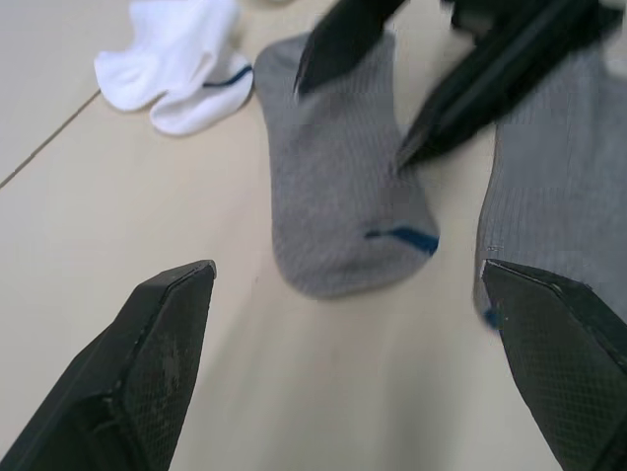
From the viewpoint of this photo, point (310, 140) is 22.8 centimetres away.
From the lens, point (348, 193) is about 20.8 centimetres away.
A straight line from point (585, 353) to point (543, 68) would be 9.5 centimetres long.
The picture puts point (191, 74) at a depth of 26.2 centimetres.
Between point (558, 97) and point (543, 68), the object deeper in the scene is point (558, 97).
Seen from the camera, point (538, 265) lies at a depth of 17.5 centimetres.
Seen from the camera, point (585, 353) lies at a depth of 6.3 centimetres.
